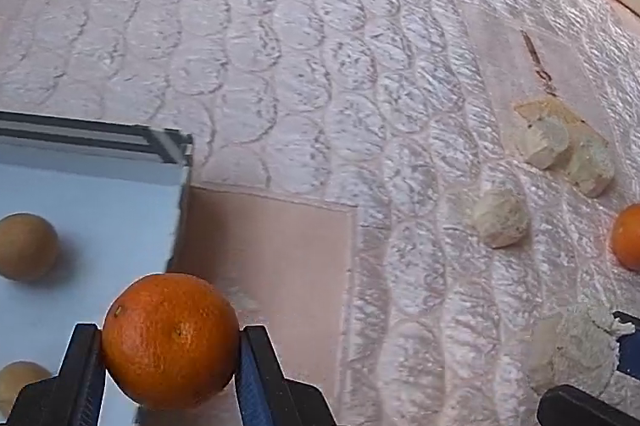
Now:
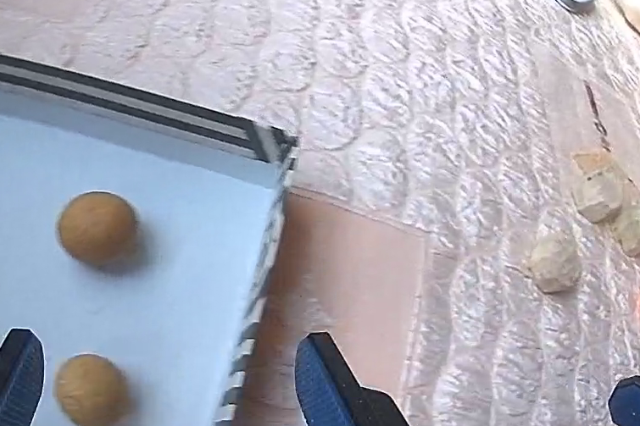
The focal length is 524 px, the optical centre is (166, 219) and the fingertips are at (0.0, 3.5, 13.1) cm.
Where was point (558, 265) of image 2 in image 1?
[501, 218]
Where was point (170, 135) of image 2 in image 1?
[80, 153]
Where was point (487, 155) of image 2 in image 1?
[415, 121]
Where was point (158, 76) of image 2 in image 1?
[75, 101]
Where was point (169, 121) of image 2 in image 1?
[77, 140]
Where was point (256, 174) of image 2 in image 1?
[162, 176]
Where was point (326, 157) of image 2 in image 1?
[242, 150]
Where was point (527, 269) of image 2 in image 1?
[471, 228]
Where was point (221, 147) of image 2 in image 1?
[127, 156]
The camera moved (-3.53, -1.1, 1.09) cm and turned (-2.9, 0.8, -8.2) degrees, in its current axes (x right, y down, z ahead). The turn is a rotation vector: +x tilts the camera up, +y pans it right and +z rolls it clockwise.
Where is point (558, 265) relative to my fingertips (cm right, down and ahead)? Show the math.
Same point in image 1: (501, 218)
Lens distortion: too large to triangulate
Depth ≈ 19.3 cm
Right of the camera ≈ 18.2 cm
Down from the camera ≈ 2.2 cm
Offset = (right, down, depth) - fingertips = (18.2, 2.2, 19.3) - (0.0, 3.5, 13.1) = (18.2, -1.3, 6.2) cm
Would the fingertips close on that exact spot? no
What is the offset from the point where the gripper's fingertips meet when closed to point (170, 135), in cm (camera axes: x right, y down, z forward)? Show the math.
Same point in image 1: (80, 153)
Lens distortion: small
Corrected for the turn = (80, 153) rotated by (2.9, -0.8, 8.2) degrees = (84, 113)
Shift in x = 84 - 170 = -86 px
Pixels from centre = 84 - 166 = -82 px
Depth = (focal length × move right - pixels from centre × move ahead) / shift = (524 × (-3.53) - (-82) × 1.09) / (-86) = (-1849.72 - (-89.38)) / (-86) = -1760.34 / (-86) = 20.5 cm
Right of the camera = (x - centre x) × depth / focal length = (170 - 166) × 20.5 / 524 = 0.2 cm
Down from the camera = (y - centre y) × depth / focal length = (135 - 219) × 20.5 / 524 = -3.3 cm
Offset = (right, down, depth) - fingertips = (0.2, -3.3, 20.5) - (0.0, 3.5, 13.1) = (0.2, -6.8, 7.4) cm
Would the fingertips close on that exact spot? no
